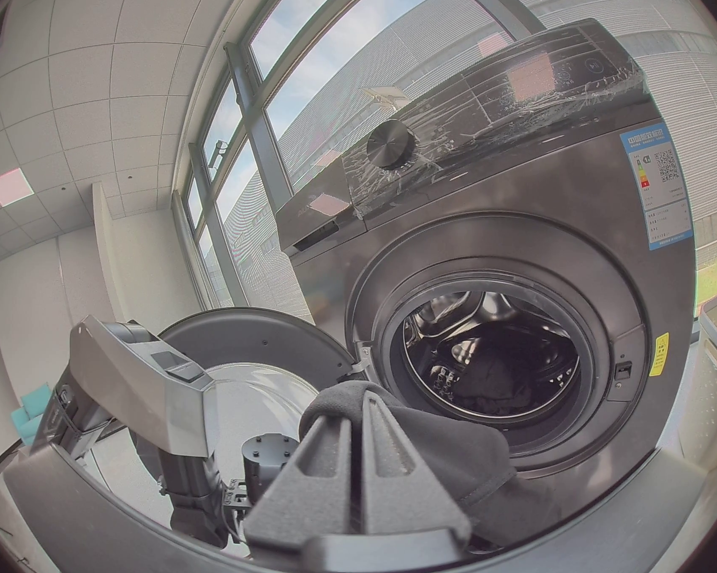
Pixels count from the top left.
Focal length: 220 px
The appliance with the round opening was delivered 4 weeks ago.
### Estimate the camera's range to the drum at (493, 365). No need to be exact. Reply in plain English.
The distance between the camera and the drum at (493, 365) comes out to 41cm.

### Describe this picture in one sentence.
A robot gripper holds dark fabric in front of an open, dark front-loading washing machine beside large windows.

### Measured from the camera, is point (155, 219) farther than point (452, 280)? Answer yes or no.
Yes

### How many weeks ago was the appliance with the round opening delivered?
It was delivered 4 weeks ago.

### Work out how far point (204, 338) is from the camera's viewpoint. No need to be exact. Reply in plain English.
Point (204, 338) sits 28cm from the camera.

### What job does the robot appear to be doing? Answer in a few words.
Moving laundry at a washing machine

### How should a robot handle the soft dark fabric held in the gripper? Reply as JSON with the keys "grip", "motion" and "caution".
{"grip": "pinch a thick fold firmly", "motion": "move it slowly and smoothly", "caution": "avoid snagging it on nearby edges"}

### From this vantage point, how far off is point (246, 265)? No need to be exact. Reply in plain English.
The range from the camera to point (246, 265) is 205cm.

